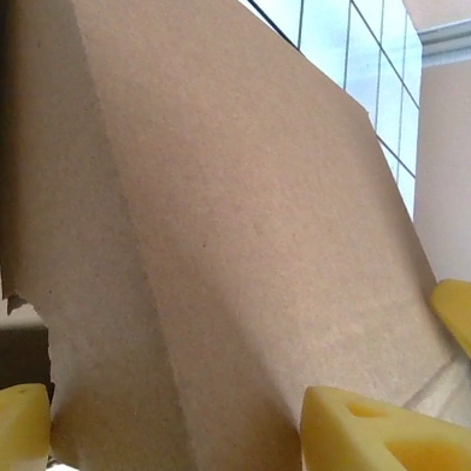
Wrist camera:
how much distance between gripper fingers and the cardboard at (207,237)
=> ~3.5 centimeters
